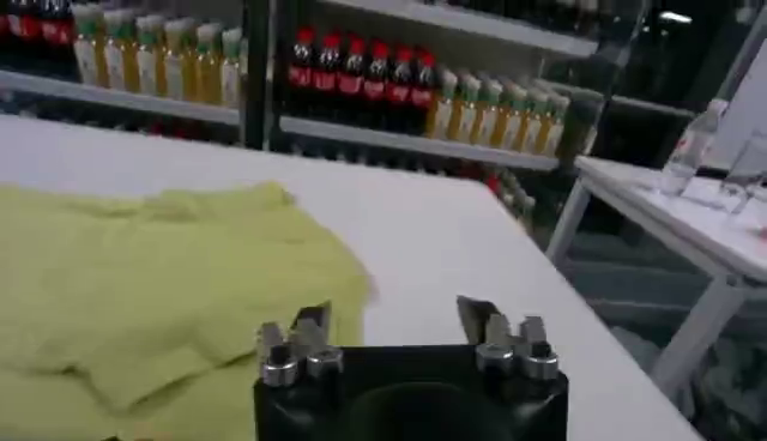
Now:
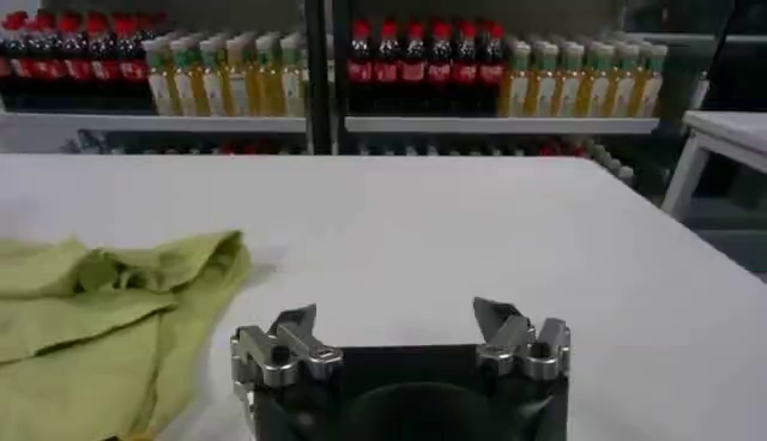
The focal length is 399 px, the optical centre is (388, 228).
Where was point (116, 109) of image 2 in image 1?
[32, 70]
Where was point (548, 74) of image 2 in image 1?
[470, 106]
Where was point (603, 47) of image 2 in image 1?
[519, 90]
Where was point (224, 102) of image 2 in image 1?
[157, 82]
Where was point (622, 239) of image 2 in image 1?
[487, 250]
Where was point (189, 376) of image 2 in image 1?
[83, 323]
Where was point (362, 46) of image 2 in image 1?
[303, 52]
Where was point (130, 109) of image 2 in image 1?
[49, 72]
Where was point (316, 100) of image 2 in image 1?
[253, 95]
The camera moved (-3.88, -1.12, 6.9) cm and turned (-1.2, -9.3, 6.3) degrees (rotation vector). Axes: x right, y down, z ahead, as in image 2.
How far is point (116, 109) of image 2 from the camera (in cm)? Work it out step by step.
In image 1: (32, 70)
Lens distortion: small
Corrected for the turn = (32, 70) rotated by (1.2, 9.3, -6.3) degrees = (119, 112)
Parallax in x = 119 - 116 = 3 px, too small to triangulate
Depth by eye ~ 112.1 cm
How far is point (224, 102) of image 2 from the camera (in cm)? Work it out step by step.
In image 1: (157, 82)
Lens distortion: small
Corrected for the turn = (157, 82) rotated by (1.2, 9.3, -6.3) degrees = (222, 105)
Parallax in y = 105 - 102 = 3 px, too small to triangulate
Depth by eye ~ 111.3 cm
